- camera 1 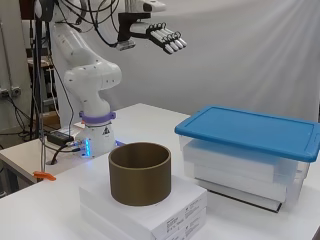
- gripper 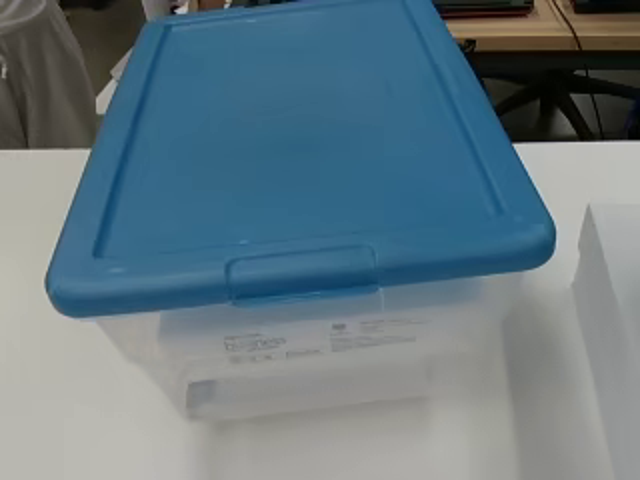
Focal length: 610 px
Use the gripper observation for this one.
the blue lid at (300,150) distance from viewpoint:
427 mm
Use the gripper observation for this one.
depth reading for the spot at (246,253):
346 mm
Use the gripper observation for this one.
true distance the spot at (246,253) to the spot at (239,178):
79 mm
